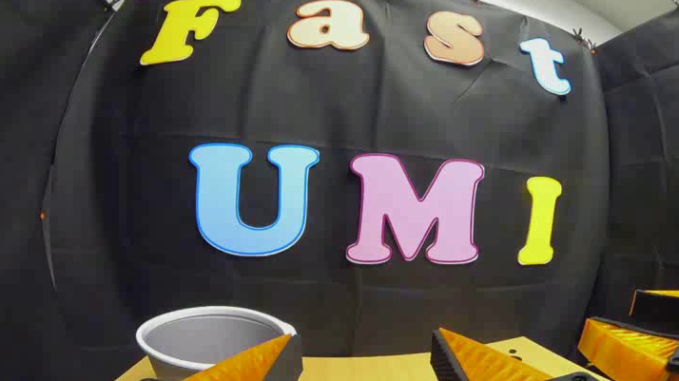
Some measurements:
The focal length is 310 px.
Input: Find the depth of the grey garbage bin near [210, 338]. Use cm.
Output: Around 41.7 centimetres.
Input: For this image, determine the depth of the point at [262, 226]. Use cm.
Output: I'd say 67.6 centimetres.
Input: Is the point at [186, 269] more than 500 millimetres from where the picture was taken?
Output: yep
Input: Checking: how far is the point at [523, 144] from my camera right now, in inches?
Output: Looks like 29.5 inches.
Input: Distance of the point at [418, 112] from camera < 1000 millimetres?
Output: yep
